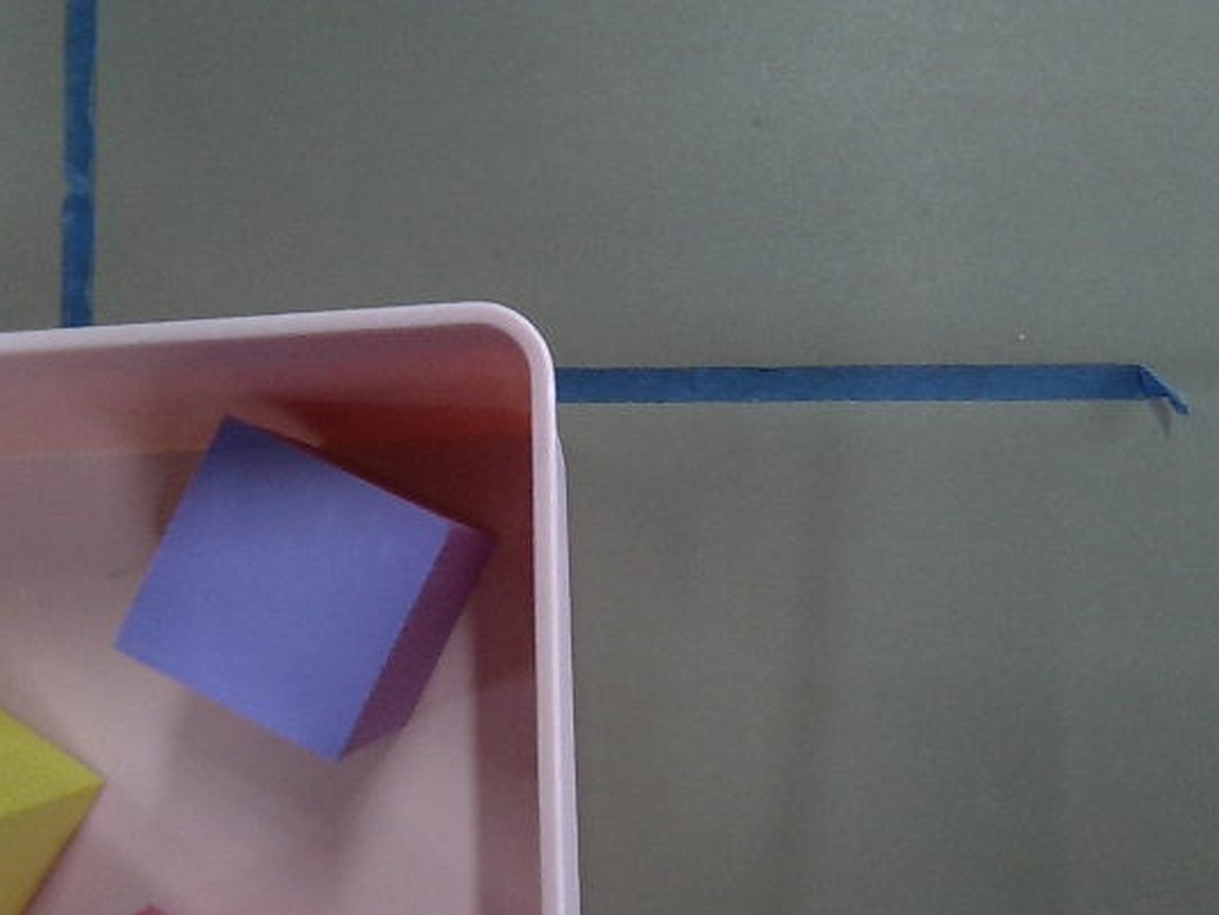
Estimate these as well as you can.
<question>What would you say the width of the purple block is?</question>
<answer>Around 3.0in</answer>
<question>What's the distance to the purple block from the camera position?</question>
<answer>Around 9.6in</answer>
